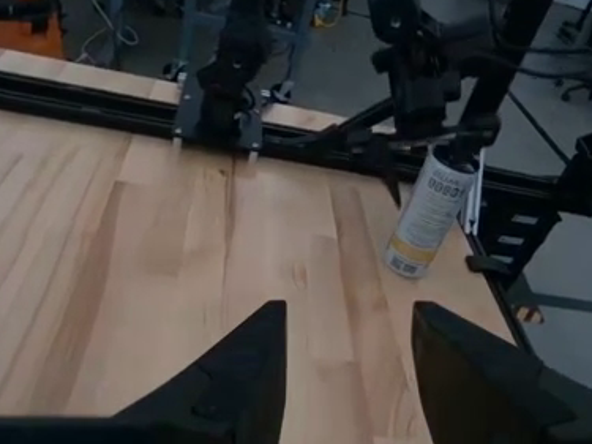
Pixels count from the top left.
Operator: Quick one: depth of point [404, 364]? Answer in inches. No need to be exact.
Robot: 20
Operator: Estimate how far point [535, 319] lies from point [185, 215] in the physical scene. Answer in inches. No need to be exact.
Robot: 67
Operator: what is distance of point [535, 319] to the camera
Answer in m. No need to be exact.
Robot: 1.91
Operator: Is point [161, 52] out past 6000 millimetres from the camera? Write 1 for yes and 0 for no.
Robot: 0
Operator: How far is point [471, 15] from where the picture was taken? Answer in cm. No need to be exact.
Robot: 60
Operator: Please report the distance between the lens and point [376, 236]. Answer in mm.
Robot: 675
